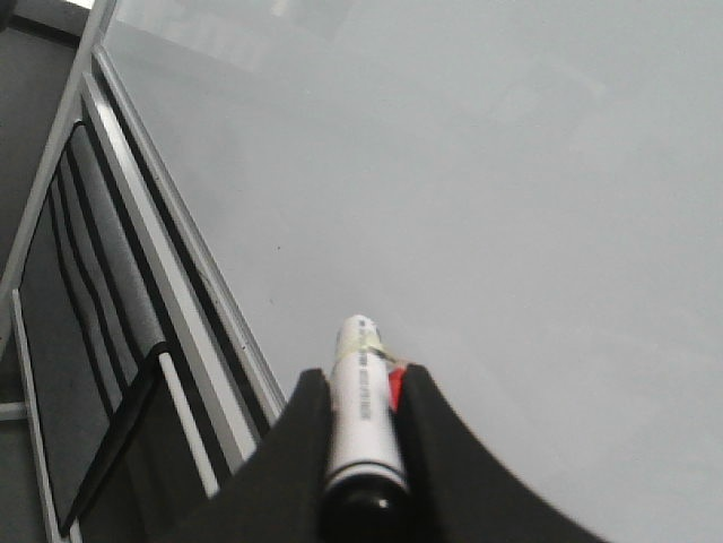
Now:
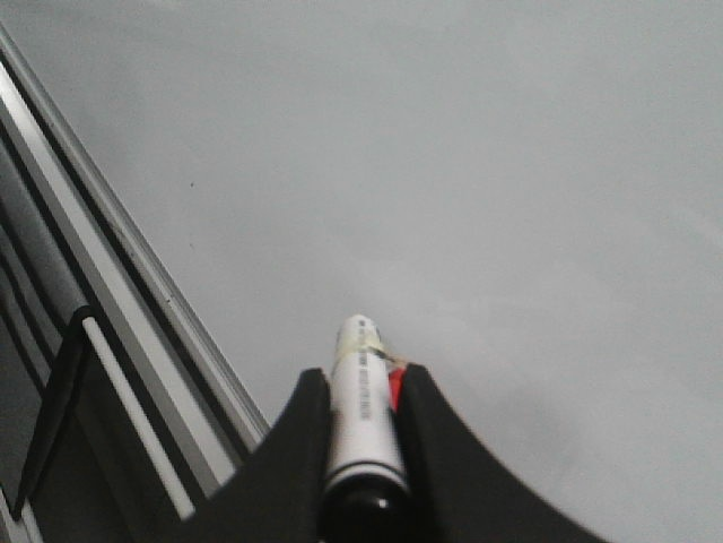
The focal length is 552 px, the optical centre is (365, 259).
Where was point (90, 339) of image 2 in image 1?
[164, 372]
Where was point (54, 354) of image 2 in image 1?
[128, 383]
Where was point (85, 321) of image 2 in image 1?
[161, 356]
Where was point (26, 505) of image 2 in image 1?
[75, 523]
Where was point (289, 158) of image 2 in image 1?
[369, 236]
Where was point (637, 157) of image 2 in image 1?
[682, 277]
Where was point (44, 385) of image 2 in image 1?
[114, 410]
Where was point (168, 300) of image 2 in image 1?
[244, 347]
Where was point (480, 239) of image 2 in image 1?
[536, 329]
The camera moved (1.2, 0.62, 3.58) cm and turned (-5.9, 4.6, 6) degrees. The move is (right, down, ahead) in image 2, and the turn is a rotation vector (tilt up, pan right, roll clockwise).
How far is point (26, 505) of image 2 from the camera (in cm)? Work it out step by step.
Same point in image 1: (75, 523)
Lens distortion: small
With the camera's turn undone = (75, 523) rotated by (5.9, -4.6, -6) degrees = (58, 497)
Parallax in x = 58 - 26 = 32 px
Pixels from centre = 58 - 365 = -307 px
Depth = (focal length * move right - pixels from centre * move ahead) / parallax = (552 * 1.2 - (-307) * 3.58) / 32 = (662.4 - (-1099.06)) / 32 = 1761.46 / 32 = 55.0 cm
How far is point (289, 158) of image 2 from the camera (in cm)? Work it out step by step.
Same point in image 1: (369, 236)
Lens distortion: small
With the camera's turn undone = (369, 236) rotated by (5.9, -4.6, -6) degrees = (319, 181)
Parallax in x = 319 - 289 = 30 px
Pixels from centre = 319 - 365 = -46 px
Depth = (focal length * move right - pixels from centre * move ahead) / parallax = (552 * 1.2 - (-46) * 3.58) / 30 = (662.4 - (-164.68)) / 30 = 827.08 / 30 = 27.6 cm
